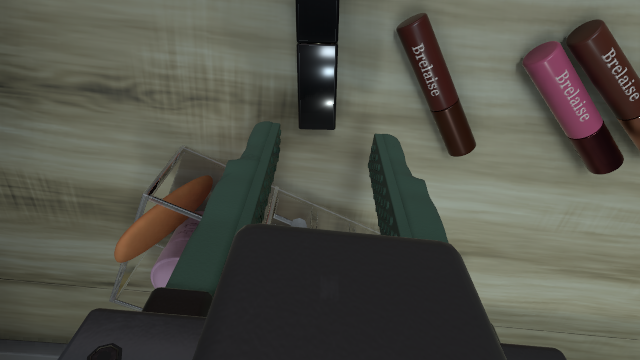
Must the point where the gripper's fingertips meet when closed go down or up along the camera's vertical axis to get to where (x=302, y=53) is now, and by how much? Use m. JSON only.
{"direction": "up", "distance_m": 0.045}

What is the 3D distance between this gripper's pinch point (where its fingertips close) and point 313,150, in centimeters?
6.1

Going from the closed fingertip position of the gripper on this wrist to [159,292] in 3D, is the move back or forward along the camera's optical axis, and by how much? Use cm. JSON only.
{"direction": "back", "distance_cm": 9.3}

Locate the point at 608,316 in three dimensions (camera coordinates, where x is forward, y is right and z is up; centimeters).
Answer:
(29.7, 23.0, -10.9)

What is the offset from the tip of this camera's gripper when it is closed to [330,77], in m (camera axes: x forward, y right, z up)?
(0.017, 0.003, 0.035)

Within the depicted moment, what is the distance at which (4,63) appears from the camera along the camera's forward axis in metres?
0.21

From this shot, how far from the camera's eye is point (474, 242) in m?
0.26

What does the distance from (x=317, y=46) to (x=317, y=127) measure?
0.04m

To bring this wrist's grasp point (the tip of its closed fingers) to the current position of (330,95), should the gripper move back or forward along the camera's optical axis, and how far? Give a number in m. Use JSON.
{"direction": "forward", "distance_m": 0.021}

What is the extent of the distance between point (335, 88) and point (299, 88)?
0.72 inches

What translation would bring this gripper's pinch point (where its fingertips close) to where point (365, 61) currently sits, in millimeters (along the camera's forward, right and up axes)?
(32, 22, 48)

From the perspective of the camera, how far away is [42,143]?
0.758 ft

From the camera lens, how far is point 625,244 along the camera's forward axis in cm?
25.9

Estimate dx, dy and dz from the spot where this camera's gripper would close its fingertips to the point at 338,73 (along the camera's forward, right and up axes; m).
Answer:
(0.036, 0.008, 0.042)

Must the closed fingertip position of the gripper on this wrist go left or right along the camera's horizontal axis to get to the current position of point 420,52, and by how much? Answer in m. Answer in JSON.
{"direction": "right", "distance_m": 0.047}

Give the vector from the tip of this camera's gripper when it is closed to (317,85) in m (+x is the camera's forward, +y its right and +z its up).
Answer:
(0.019, -0.004, 0.032)

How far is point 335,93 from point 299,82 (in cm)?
1.9

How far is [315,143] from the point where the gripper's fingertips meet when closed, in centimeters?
5.8

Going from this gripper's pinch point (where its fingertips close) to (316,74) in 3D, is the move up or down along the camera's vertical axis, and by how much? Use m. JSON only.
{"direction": "up", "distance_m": 0.036}

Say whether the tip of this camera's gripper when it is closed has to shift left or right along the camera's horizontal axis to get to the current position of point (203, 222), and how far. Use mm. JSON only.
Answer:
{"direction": "left", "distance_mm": 34}
